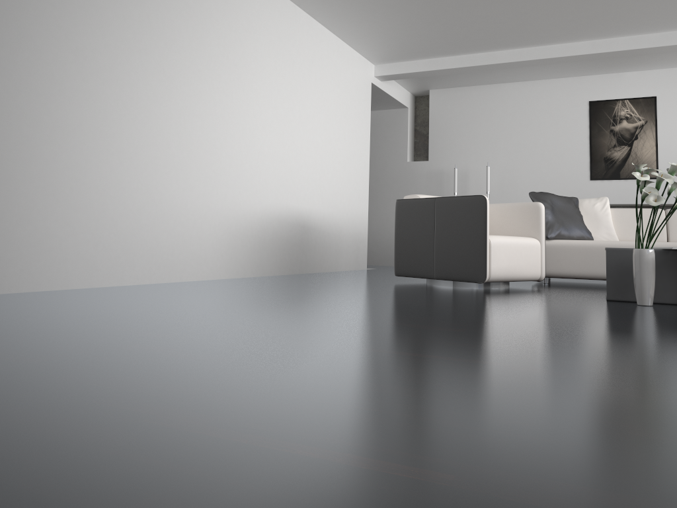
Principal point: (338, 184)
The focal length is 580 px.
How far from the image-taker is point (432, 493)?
680 millimetres

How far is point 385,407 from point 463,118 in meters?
7.27

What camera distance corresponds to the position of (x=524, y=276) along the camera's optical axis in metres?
4.27

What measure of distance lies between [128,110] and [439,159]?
527 centimetres

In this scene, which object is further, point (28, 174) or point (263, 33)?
point (263, 33)

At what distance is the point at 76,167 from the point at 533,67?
18.5ft

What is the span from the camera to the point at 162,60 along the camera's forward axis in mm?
3825

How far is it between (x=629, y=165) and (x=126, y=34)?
599 centimetres

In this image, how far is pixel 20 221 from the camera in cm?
290

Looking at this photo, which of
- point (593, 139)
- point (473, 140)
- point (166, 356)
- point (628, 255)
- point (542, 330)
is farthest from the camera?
point (473, 140)

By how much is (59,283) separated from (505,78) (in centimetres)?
610

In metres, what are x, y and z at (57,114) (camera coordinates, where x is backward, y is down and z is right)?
(-3.10, -0.37, -1.49)

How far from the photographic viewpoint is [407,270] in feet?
14.8

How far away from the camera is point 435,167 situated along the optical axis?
810 cm

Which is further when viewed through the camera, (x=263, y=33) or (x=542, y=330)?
(x=263, y=33)

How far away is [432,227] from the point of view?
4369 mm

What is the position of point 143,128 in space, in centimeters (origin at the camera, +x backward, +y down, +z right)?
(-366, -35, -122)

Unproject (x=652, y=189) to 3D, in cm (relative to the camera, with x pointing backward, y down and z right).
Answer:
(-315, 3, 170)

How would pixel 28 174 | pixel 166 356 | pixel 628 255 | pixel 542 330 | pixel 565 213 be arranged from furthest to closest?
1. pixel 565 213
2. pixel 628 255
3. pixel 28 174
4. pixel 542 330
5. pixel 166 356

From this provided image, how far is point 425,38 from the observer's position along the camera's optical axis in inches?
244

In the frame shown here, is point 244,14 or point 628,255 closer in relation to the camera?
point 628,255

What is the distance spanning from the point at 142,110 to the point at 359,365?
2.75 m

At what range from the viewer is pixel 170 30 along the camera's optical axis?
3897mm
